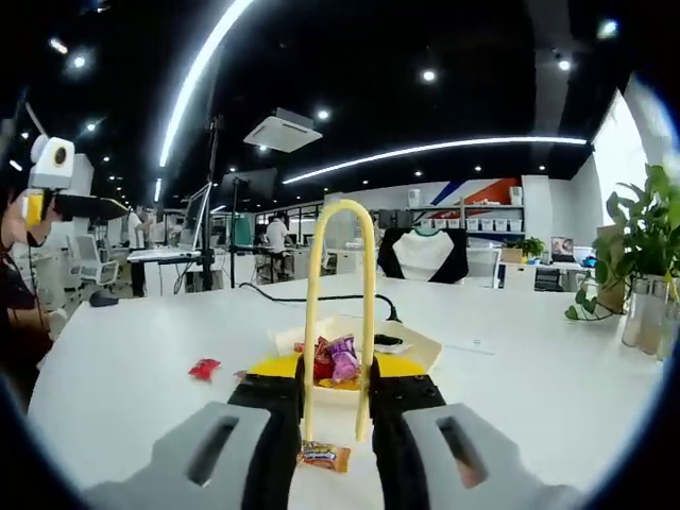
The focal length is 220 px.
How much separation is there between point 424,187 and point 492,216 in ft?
6.138

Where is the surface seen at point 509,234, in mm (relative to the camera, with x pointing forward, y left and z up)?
(3401, -3341, 380)

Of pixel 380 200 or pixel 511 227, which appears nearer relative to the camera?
pixel 511 227

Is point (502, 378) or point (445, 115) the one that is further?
point (445, 115)

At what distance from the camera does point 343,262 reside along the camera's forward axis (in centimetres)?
352.1

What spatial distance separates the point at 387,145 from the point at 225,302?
4128 millimetres

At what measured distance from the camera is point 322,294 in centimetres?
67.8

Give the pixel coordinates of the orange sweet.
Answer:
(324,456)

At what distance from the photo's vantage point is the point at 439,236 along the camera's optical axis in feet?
3.342

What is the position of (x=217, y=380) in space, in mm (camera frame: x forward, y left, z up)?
(200, 139, -147)

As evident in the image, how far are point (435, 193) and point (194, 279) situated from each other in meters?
5.123

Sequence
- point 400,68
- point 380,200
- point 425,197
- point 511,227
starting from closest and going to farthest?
point 400,68, point 511,227, point 425,197, point 380,200

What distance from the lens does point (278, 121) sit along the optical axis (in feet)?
8.229

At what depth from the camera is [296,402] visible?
66 mm

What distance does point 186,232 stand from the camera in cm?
74.8

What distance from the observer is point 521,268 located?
1.809 metres

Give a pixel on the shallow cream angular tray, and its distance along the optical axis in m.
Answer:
(410, 339), 0.294 m

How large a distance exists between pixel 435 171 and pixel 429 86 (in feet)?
9.441

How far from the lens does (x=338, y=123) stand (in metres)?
3.167
